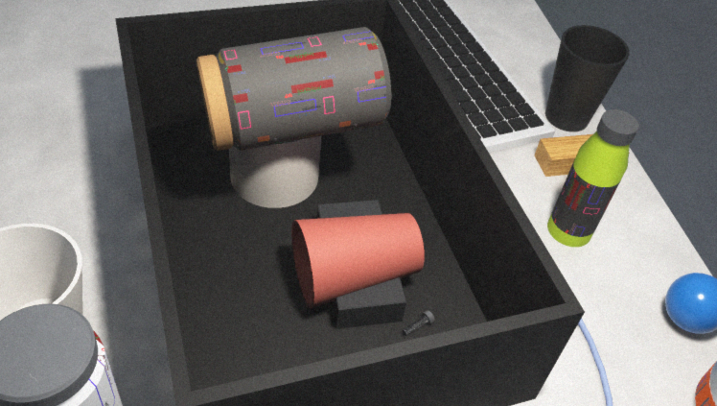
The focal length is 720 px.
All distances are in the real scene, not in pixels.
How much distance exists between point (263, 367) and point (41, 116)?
359 mm

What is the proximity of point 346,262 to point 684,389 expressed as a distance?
289 mm

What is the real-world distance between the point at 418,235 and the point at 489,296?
0.077 metres

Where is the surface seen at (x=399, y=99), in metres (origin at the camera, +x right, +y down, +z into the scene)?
(0.040, -0.102, 0.709)

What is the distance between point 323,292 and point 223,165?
0.657 feet

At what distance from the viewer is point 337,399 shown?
45.1 centimetres

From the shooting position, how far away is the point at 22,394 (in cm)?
37.3

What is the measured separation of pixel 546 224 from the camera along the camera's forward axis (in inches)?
26.77

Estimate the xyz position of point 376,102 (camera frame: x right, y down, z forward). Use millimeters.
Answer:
(14, -79, 562)

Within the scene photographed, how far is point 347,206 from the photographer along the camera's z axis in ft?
2.065

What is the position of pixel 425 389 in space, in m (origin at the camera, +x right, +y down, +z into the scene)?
(0.044, 0.123, 0.479)

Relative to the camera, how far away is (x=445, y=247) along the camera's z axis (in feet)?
2.119

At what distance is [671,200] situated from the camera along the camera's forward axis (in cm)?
160.1

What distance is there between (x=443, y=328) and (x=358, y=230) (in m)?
0.109

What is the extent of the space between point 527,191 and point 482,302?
0.157 metres

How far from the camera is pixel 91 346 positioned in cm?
39.5

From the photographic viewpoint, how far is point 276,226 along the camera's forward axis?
0.644 metres

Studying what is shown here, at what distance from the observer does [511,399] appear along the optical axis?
541mm
